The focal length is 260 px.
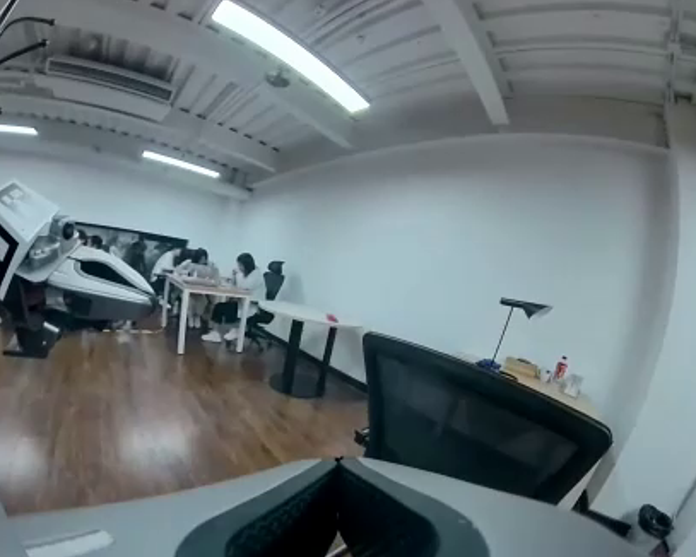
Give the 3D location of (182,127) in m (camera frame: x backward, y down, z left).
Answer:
(-3.083, -2.201, 2.242)

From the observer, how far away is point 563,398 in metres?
1.103

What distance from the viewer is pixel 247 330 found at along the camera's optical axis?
3.450 m

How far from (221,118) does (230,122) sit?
132mm

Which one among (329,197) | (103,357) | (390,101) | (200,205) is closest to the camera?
(103,357)

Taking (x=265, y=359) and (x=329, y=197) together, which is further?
(x=329, y=197)

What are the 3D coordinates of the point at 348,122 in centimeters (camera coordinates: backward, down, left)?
(-297.1, -188.4, -0.7)

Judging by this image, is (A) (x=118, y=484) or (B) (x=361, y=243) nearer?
(A) (x=118, y=484)

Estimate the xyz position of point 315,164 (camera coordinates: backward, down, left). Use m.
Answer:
(-3.582, -1.608, 0.444)

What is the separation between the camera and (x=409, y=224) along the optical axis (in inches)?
100.25

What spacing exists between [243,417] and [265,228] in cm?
352.5

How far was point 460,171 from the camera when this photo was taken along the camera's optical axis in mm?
2254

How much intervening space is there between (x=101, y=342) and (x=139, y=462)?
1.972 meters

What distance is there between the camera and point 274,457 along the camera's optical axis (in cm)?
122.9

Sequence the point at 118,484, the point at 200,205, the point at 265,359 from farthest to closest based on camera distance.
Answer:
the point at 200,205
the point at 265,359
the point at 118,484

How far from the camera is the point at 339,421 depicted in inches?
72.70

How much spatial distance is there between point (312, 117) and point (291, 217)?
161.4 centimetres

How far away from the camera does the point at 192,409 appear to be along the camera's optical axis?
4.807ft

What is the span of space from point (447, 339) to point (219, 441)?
1.909 meters

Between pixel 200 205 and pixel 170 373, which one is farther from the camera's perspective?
pixel 200 205

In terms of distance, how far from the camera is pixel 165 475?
832 mm

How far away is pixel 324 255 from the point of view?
10.906ft

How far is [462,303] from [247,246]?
13.563ft
